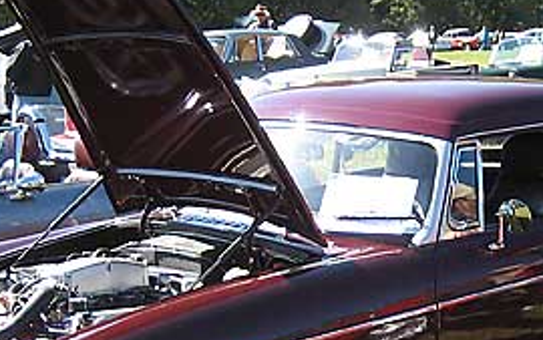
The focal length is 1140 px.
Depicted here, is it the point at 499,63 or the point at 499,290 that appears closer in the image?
the point at 499,290

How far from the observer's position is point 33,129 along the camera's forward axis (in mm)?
6996

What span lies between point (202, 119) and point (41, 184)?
8.39 feet

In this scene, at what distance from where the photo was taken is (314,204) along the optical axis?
4.51 meters

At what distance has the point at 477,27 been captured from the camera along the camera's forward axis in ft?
243

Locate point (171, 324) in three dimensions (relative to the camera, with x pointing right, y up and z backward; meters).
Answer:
(-0.30, -0.47, -3.47)

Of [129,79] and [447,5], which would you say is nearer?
[129,79]

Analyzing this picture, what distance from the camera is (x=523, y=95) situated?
498 centimetres

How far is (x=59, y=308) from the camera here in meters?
3.97

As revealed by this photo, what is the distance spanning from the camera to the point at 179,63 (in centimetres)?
407

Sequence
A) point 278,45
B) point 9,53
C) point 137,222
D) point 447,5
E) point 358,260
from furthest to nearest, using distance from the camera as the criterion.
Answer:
point 447,5 > point 278,45 > point 9,53 > point 137,222 > point 358,260

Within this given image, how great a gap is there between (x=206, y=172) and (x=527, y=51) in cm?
1362

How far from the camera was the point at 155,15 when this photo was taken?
3.94 m

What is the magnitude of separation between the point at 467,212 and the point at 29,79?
10.8m

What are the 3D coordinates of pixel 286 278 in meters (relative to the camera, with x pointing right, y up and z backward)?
(0.05, -0.37, -3.83)

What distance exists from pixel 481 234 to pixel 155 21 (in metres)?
1.47

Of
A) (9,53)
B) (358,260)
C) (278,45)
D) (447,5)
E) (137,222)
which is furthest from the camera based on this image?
(447,5)

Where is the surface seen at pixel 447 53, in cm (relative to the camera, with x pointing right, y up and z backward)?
(732, 484, -4805)

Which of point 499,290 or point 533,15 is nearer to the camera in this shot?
point 499,290

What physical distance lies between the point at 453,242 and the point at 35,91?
11551mm

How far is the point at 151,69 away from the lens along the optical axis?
165 inches

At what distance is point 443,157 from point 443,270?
1.62ft

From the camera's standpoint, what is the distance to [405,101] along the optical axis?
15.6 ft
